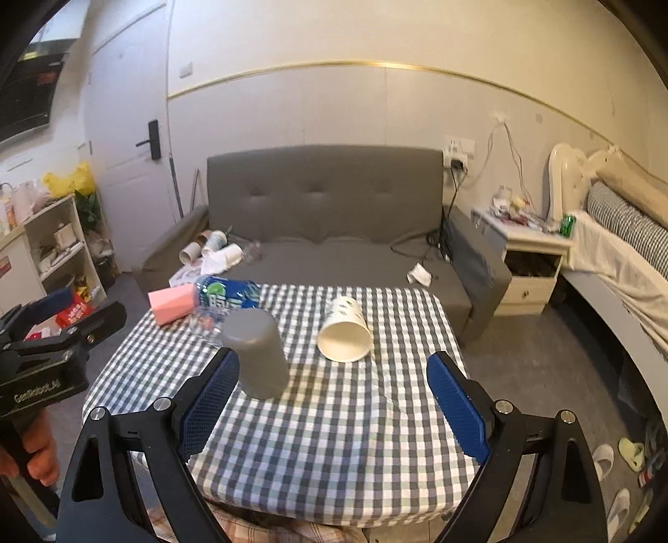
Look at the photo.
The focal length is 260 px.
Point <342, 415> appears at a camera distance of 26.9 cm.
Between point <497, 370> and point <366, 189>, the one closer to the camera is point <497, 370>.
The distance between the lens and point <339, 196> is 109.0 cm.
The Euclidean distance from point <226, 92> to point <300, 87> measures 38.4 cm.
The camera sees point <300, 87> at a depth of 93.8 cm.
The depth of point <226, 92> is 94.4 cm.
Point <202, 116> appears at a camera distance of 100.8 cm.
